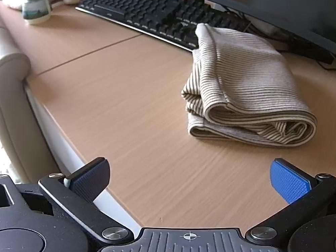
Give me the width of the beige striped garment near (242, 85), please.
Just about 143 mm.
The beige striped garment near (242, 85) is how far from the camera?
Somewhere near 294 mm.
